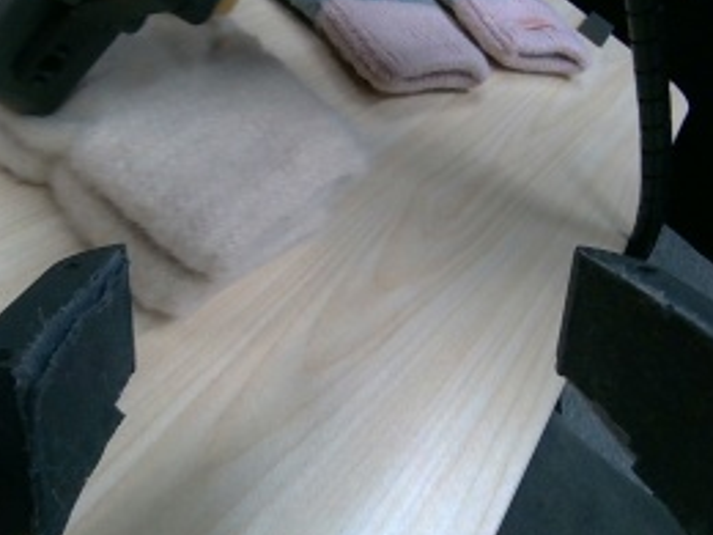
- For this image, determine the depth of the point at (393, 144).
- 24.9 cm
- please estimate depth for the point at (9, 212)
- 15.2 cm
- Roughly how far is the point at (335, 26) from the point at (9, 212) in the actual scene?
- 16.1 cm
